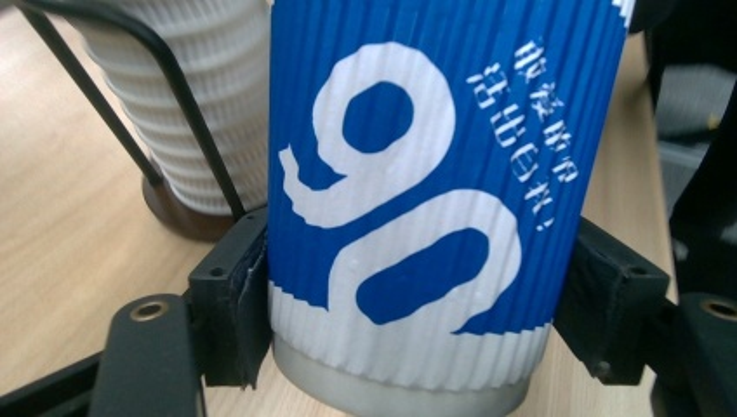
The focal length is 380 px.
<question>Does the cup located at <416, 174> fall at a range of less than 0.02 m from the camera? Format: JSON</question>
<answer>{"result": false}</answer>
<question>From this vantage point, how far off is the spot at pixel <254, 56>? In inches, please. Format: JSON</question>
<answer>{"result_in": 6}</answer>
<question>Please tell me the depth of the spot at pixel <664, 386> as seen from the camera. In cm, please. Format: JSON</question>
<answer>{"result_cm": 6}</answer>
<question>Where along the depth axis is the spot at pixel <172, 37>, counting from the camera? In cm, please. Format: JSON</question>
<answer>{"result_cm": 13}</answer>
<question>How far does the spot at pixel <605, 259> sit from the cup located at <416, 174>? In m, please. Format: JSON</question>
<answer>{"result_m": 0.04}</answer>
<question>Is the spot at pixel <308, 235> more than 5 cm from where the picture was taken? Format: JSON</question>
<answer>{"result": true}</answer>
